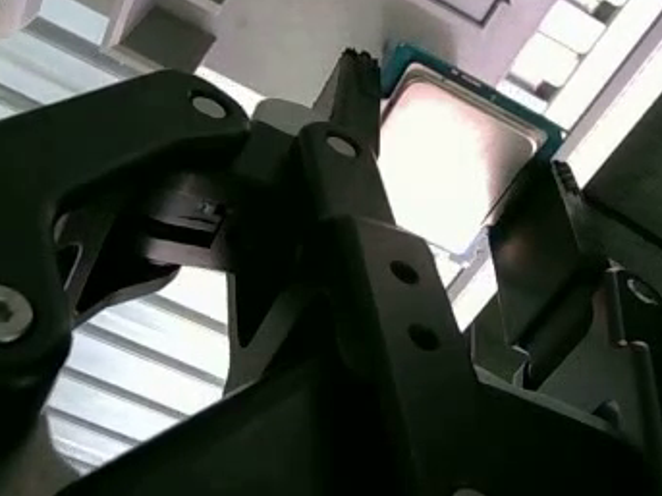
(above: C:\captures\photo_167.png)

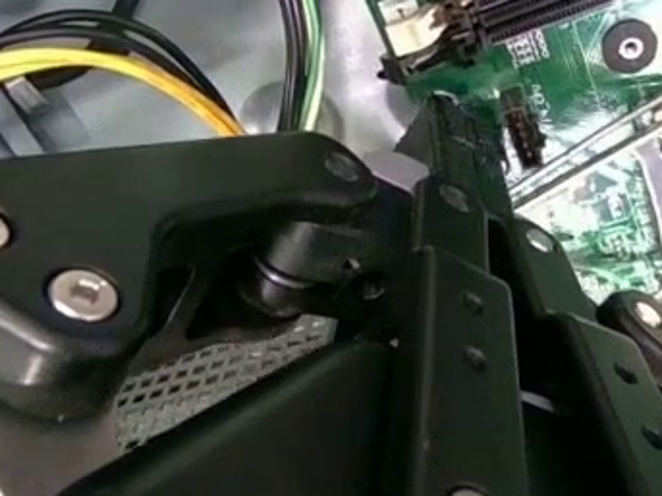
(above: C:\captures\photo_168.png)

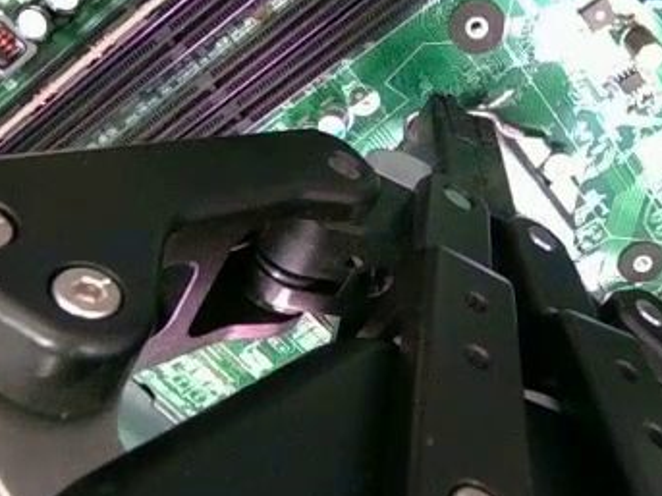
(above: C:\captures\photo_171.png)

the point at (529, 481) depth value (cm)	7.0
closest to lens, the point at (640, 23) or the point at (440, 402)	point at (440, 402)
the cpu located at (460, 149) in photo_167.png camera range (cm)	14.7
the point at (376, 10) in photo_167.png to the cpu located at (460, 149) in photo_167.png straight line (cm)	16.0
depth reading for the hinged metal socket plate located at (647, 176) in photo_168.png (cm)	17.2
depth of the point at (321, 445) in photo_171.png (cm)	7.3
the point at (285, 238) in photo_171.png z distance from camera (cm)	11.2
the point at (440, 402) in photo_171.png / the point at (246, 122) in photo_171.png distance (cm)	10.7
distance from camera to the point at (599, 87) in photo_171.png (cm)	16.5
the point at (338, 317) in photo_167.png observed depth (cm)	8.5
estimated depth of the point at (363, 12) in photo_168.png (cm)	17.2
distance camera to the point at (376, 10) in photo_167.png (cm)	28.9
